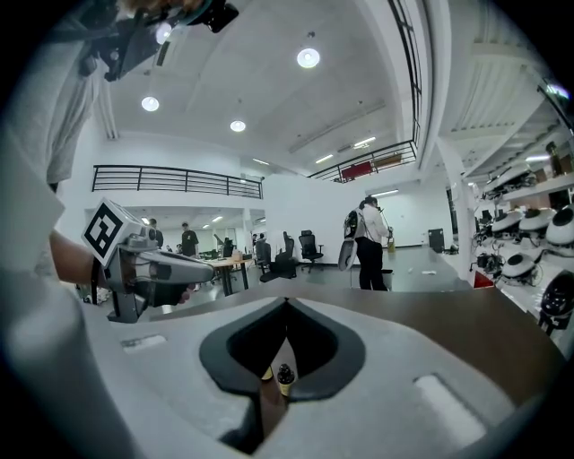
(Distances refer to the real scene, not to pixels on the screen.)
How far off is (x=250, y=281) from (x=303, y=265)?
1.693 meters

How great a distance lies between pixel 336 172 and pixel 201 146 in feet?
18.336

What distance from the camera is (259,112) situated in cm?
421.9

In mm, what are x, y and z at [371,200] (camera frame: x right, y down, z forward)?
(1163, -464, 1721)

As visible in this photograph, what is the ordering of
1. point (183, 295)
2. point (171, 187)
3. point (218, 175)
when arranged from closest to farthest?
point (183, 295) < point (171, 187) < point (218, 175)

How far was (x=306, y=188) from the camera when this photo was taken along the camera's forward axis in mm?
4117

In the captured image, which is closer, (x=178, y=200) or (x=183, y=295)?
(x=183, y=295)

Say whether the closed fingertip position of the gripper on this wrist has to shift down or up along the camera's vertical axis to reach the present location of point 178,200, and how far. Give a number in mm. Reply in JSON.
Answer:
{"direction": "up", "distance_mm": 1033}

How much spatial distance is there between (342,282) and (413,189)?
4.574 meters

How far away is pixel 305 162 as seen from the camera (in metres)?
8.125

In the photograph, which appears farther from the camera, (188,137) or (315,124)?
(315,124)

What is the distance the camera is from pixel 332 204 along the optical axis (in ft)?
11.983

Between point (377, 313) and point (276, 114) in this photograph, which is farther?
point (276, 114)

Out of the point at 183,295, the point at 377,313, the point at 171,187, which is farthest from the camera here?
the point at 171,187

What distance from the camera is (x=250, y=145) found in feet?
17.845

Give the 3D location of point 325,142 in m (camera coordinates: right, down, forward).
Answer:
(1.929, -4.897, 6.440)

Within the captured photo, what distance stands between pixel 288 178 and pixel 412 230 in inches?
195.34

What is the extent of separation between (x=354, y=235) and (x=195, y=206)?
441.7 centimetres

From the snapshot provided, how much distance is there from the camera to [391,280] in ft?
5.986

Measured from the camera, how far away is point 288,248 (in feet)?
7.776

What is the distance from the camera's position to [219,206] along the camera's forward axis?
426.9cm

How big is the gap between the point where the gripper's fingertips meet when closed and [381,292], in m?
0.602

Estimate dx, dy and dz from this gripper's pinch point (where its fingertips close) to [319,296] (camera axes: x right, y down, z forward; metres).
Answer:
(0.147, 0.240, 0.480)

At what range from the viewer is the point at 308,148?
684.0cm

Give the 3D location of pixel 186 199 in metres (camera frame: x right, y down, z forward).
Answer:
(-3.170, -1.031, 3.502)

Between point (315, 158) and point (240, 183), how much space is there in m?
5.331

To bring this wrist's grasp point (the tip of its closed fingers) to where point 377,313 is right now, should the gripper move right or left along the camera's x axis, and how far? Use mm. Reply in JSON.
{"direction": "right", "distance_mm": 303}
